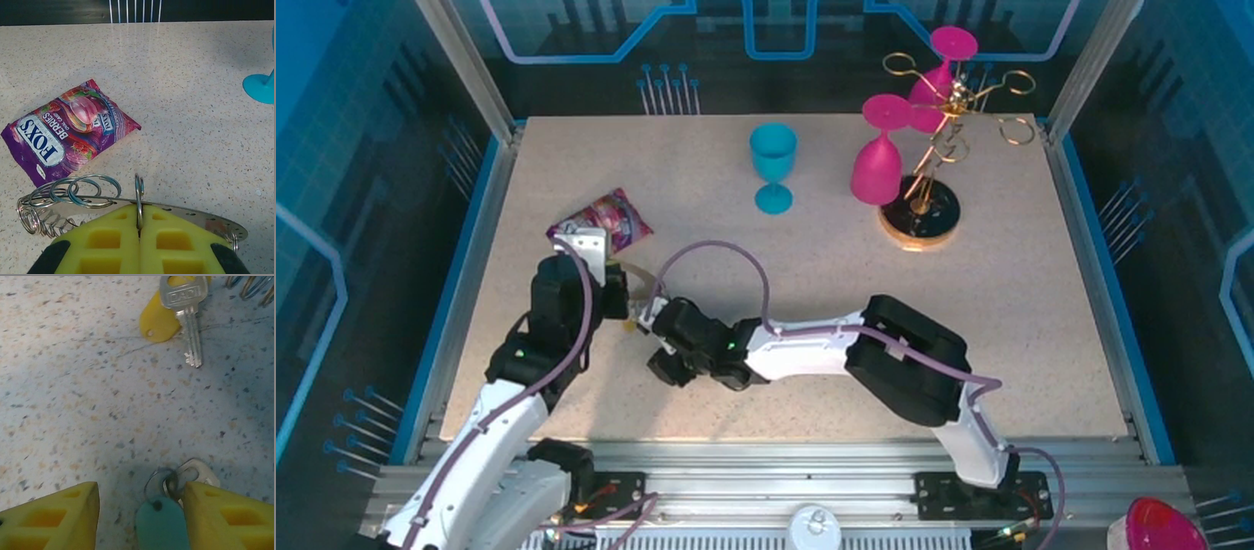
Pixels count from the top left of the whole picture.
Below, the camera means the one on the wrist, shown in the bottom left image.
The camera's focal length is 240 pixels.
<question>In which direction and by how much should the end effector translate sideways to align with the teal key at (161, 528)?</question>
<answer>0.9cm right</answer>
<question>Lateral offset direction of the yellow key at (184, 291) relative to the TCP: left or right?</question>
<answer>Right</answer>
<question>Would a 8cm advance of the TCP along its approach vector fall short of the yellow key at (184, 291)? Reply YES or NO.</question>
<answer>NO</answer>
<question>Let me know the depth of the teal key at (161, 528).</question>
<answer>10.5cm</answer>
